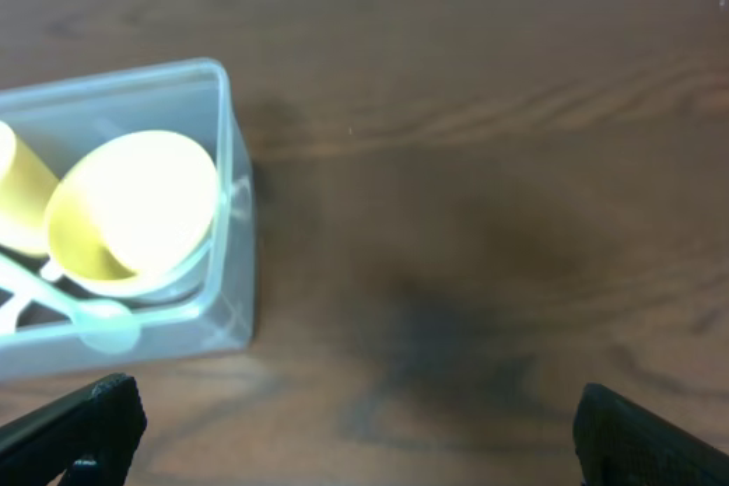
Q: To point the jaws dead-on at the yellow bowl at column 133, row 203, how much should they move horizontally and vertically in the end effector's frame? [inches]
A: 6.1 to the left; 1.3 down
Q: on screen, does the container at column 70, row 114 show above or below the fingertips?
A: above
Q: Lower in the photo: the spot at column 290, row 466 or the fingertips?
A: the spot at column 290, row 466
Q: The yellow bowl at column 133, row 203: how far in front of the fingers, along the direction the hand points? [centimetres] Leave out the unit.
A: 23.3
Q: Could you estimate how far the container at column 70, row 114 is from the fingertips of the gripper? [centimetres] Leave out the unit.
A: 32.7
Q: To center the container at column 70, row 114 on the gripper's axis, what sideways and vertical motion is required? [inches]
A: 7.9 to the left; 1.0 up
